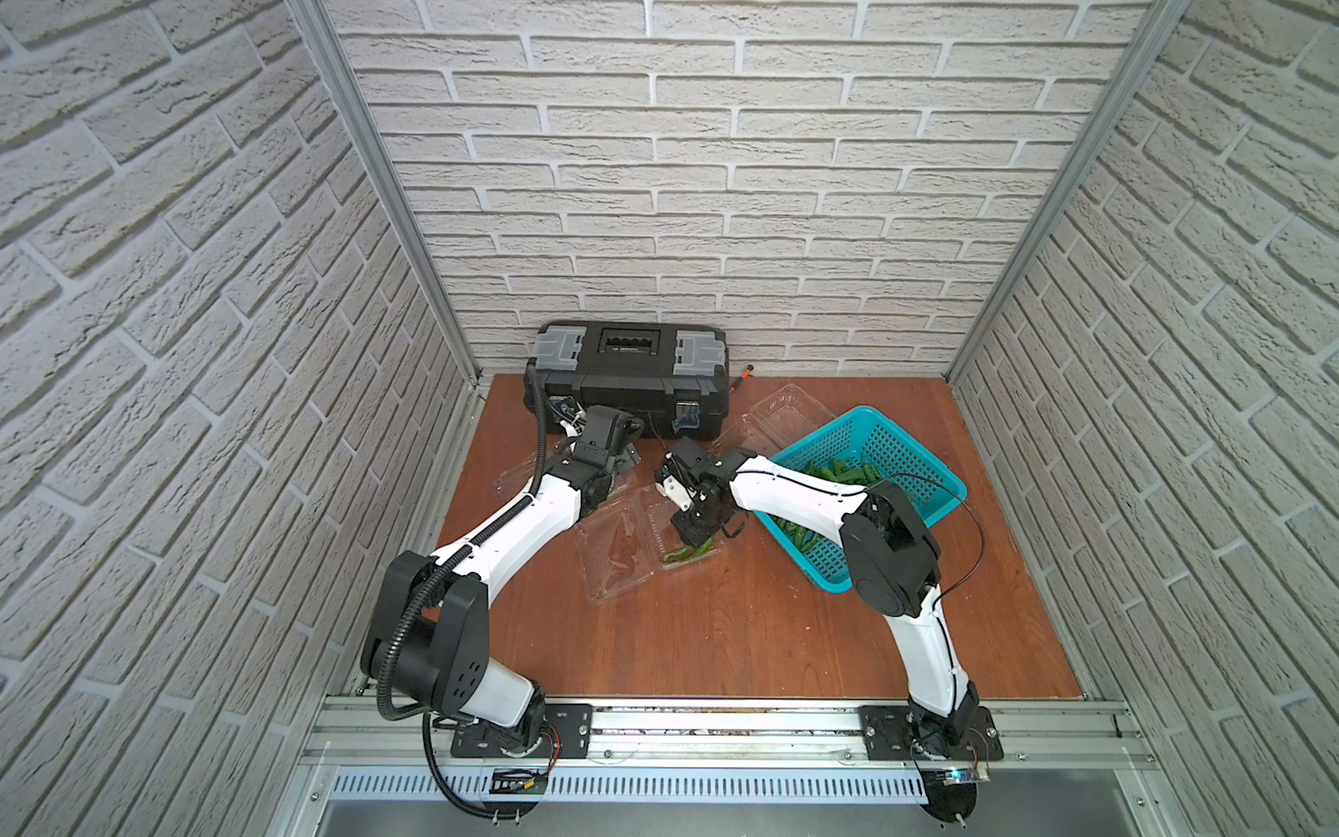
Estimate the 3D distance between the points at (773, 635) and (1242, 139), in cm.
91.2
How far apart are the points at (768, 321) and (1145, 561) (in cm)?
78.2
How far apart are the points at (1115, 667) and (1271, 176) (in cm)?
71.1
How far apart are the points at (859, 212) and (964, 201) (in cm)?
19.1
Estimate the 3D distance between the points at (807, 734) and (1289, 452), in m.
0.69
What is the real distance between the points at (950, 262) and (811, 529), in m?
0.74
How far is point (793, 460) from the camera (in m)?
0.99
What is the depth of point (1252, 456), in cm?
60.0
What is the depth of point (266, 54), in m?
0.65
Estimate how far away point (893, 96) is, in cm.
80.8
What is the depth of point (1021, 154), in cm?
87.3
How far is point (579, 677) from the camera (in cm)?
80.9
